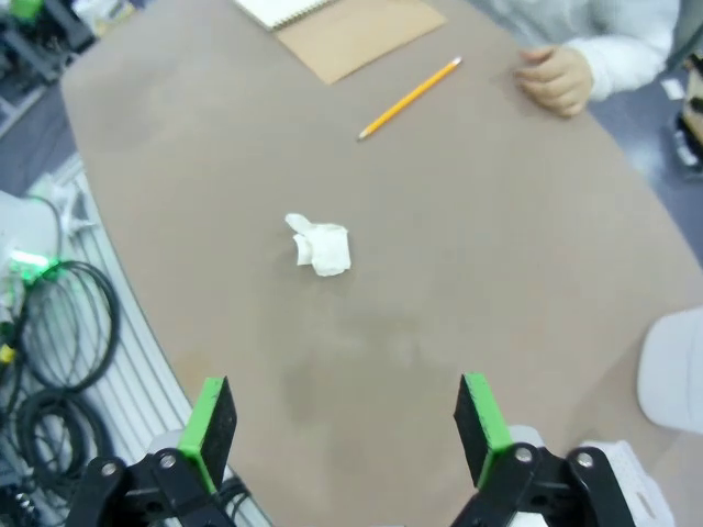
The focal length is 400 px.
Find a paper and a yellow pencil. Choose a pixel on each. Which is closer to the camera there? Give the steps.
Paper: at (321, 242), depth ≈ 38.9 cm
Yellow pencil: at (406, 101), depth ≈ 43.7 cm
Depths: 38.9 < 43.7
Closer: paper
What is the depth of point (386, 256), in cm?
40.7
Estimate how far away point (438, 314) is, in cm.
39.2
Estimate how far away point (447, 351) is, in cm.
38.4
